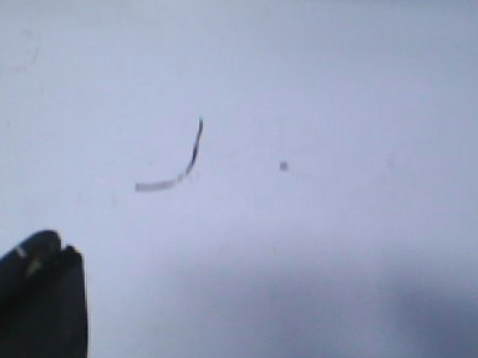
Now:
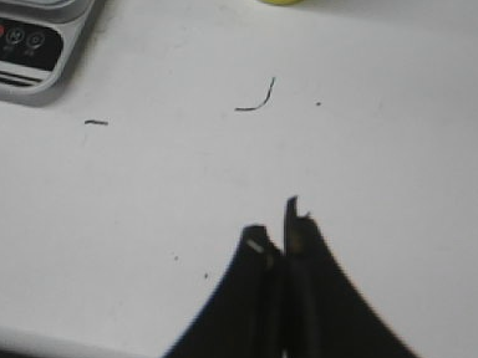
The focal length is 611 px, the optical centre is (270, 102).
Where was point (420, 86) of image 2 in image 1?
[455, 129]
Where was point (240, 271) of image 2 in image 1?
on the gripper
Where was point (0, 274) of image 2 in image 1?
out of view
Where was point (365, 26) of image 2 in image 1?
[357, 14]
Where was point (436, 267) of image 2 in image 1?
out of view
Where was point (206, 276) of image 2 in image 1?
out of view
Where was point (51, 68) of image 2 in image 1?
out of view
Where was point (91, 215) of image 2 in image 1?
out of view
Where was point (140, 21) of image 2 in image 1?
out of view
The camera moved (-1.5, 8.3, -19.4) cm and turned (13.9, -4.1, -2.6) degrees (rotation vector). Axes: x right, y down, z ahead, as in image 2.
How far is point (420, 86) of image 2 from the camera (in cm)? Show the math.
In image 1: (455, 129)
Lens distortion: small
Without the rotation = (455, 129) rotated by (-13.9, 4.1, 2.6) degrees = (508, 295)
Parallax in y = 295 - 86 = 209 px
Pixels from centre = 295 - 102 = 193 px
Depth = (focal length * move down - pixels from centre * move ahead) / parallax = (611 * 8.3 - 193 * (-19.4)) / 209 = (5071.3 - (-3744.2)) / 209 = 8815.5 / 209 = 42.2 cm
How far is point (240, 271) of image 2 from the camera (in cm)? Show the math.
In image 1: it moves with the camera, so can't triangulate
Depth ~ 9.3 cm
